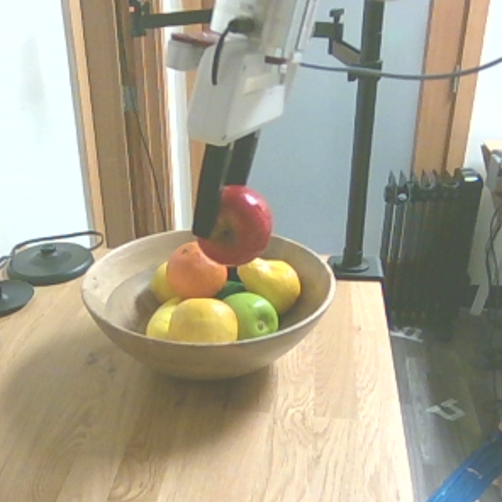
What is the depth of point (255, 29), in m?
0.552
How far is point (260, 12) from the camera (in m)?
0.546
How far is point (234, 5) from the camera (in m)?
0.553
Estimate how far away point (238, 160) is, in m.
0.672
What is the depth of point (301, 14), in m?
0.553
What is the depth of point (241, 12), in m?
0.551
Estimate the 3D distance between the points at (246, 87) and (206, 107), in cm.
5.2
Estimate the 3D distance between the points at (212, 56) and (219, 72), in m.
0.014
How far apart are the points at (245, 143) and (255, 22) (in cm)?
13.3
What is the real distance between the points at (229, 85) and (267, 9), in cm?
7.9
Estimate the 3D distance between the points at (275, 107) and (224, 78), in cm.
15.9
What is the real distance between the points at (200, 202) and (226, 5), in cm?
17.1
